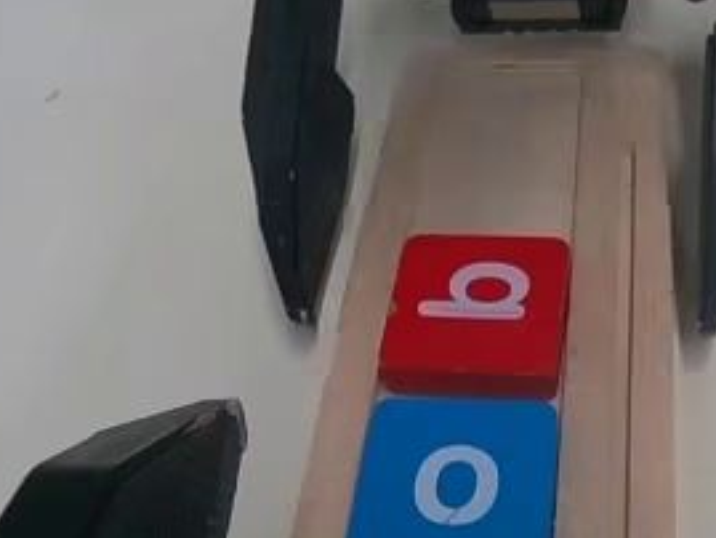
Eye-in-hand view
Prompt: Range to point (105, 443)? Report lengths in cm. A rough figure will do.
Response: 9

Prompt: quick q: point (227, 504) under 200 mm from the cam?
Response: yes

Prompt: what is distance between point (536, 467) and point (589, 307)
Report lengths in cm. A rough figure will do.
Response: 4

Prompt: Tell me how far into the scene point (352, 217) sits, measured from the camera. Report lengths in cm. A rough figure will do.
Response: 23

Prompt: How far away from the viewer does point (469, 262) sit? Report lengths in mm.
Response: 193

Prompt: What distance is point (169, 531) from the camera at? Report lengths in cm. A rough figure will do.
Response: 9

